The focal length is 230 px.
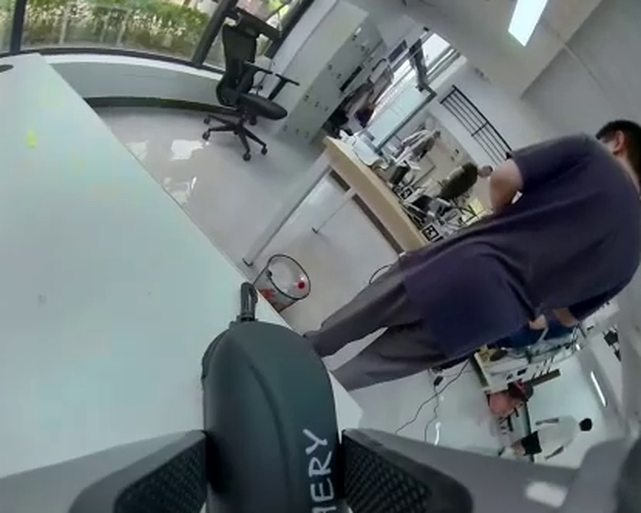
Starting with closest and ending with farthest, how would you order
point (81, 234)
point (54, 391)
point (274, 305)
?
point (54, 391) → point (81, 234) → point (274, 305)

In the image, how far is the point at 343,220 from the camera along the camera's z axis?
2543 mm

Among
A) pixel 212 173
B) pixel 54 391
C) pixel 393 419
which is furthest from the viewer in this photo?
pixel 212 173

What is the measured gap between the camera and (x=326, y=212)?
7.784 feet

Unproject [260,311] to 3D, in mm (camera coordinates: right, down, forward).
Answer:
(-47, 43, 176)

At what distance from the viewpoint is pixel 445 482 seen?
49mm

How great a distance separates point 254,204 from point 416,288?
1306mm

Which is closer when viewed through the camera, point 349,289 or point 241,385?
point 241,385

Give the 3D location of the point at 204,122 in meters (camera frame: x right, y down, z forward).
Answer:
(-1.026, -1.341, 2.018)

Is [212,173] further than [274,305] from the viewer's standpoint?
Yes

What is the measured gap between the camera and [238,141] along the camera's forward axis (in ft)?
7.135

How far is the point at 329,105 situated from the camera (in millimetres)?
3164

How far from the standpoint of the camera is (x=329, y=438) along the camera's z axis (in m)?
0.087

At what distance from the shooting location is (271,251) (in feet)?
4.863

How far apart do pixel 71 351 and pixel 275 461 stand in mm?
121

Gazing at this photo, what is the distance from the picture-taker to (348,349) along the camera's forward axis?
1450 mm

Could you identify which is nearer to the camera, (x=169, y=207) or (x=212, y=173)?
(x=169, y=207)

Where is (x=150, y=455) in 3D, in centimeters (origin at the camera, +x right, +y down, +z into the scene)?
(-5.9, 6.9, 4.9)

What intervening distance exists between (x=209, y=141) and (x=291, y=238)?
1152 mm

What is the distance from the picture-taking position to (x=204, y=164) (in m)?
1.611

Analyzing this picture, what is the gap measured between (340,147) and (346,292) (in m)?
1.107

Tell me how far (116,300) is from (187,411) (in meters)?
0.082

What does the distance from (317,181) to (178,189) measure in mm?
895
